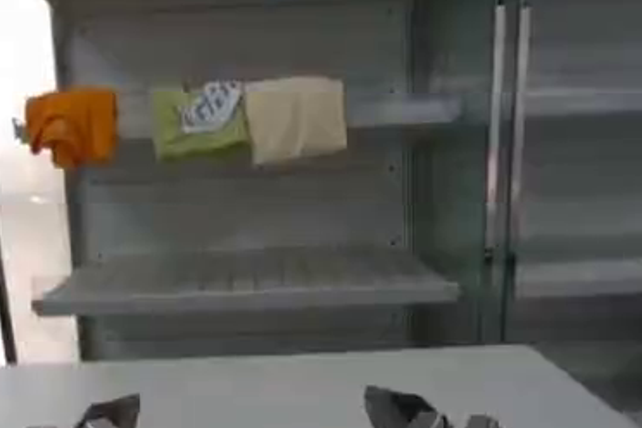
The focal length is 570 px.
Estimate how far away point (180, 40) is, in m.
1.462
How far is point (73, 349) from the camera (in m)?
1.857
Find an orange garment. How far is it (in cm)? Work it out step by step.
Position in the image: (73, 114)
Edge pixels: (26, 128), (114, 128)
Size in pixels = 114 − 26 = 88 px
Real size ≈ 18.1 cm
Distance from the camera = focal length × real size / size in pixels = 570 × 18.1 / 88 = 117.2 cm
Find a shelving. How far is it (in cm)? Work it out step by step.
Position in the image: (276, 276)
Edge pixels: (57, 287), (436, 272)
Size in pixels = √((436 − 57)² + (287 − 272)²) = 379 px
Real size ≈ 86.6 cm
Distance from the camera = focal length × real size / size in pixels = 570 × 86.6 / 379 = 130.2 cm
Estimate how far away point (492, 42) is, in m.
0.972
